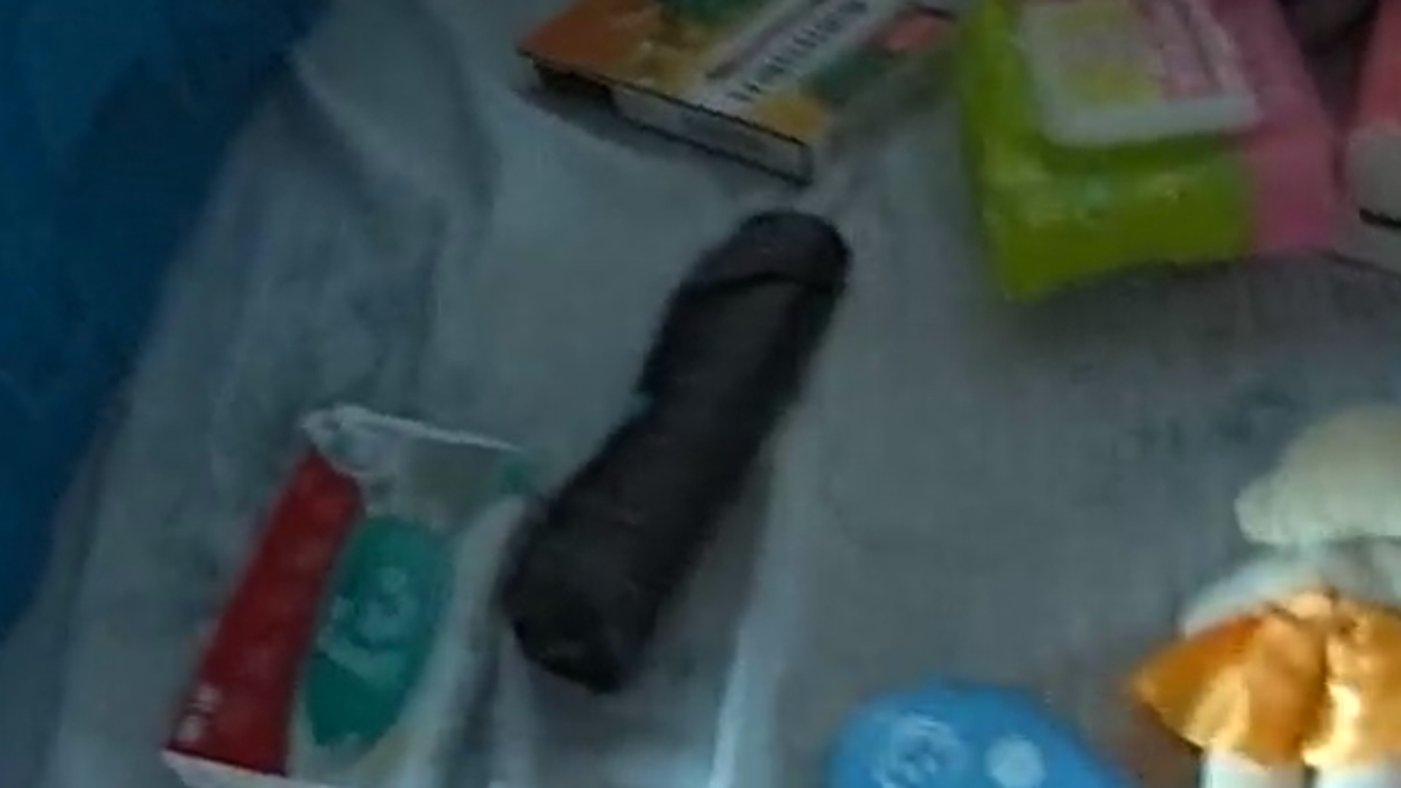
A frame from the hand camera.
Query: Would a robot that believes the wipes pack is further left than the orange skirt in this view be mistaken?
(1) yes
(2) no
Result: 2
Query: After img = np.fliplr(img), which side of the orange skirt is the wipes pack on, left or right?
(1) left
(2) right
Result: 2
